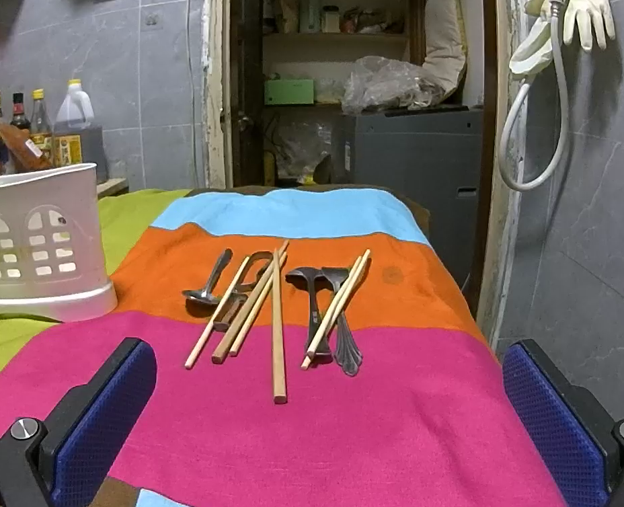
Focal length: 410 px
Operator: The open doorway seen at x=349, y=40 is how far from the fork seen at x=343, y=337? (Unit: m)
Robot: 2.077 m.
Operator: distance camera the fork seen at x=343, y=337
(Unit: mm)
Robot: 296 mm.
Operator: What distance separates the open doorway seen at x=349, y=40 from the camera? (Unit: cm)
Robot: 198.9 cm.
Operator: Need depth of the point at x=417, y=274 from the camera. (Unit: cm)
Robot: 39.6 cm.
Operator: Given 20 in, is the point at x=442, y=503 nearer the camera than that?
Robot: Yes.
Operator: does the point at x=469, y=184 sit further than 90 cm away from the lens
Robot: Yes.
